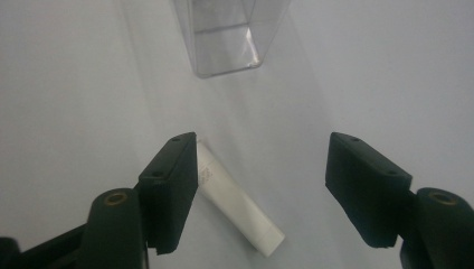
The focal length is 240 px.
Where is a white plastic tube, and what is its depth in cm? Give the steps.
Location: (219, 187)
Endpoints: (221, 210), (242, 190)
Size in the image = sqrt((242 - 221)^2 + (210 - 190)^2) = 29 px
True size: about 1.9 cm
Depth = focal length * true size / size in the image = 240 * 1.9 / 29 = 15.7 cm
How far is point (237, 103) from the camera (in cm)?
19.6
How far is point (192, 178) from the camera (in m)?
0.089
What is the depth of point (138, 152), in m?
0.174
